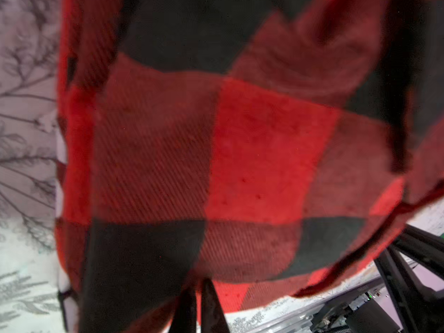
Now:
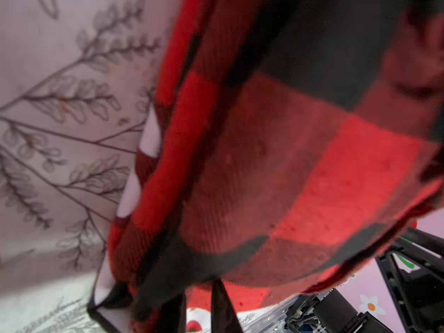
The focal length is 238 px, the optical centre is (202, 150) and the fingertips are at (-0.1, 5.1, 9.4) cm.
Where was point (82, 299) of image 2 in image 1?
[19, 272]
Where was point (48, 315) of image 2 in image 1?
out of view
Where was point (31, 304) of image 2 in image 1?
out of view
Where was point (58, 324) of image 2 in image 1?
[0, 294]
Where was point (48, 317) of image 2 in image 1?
out of view
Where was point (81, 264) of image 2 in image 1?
[3, 235]
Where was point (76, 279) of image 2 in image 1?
[4, 249]
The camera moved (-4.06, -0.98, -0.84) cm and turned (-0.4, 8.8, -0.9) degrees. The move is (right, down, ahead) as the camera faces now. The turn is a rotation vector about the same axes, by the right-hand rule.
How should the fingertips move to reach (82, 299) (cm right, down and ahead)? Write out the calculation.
In image 1: (19, 272)
Lens distortion: small
Corrected for the turn = (19, 272) rotated by (0.4, -8.8, 0.9) degrees = (-49, 284)
Shift in x = -49 − 82 = -131 px
Pixels from centre = -49 − 202 = -251 px
Depth = (focal length × move right − pixels from centre × move ahead) / shift = (238 × (-4.06) − (-251) × (-0.84)) / (-131) = (-966.28 − 210.84) / (-131) = -1177.12 / (-131) = 9.0 cm
Right of the camera ≈ -4.6 cm
Down from the camera ≈ 5.3 cm
From the fingertips = (right, down, depth) − fingertips = (-4.6, 5.3, 9.0) − (-0.1, 5.1, 9.4) = (-4.5, 0.2, -0.4) cm
Between the fingers? maybe
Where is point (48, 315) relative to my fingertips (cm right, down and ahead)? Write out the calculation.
In image 1: out of view, so can't triangulate
Depth by eye ≈ 8.4 cm
Right of the camera ≈ -5.4 cm
Down from the camera ≈ 5.4 cm
From the fingertips = (right, down, depth) − fingertips = (-5.4, 5.4, 8.4) − (-0.1, 5.1, 9.4) = (-5.3, 0.3, -1.0) cm
Between the fingers? no
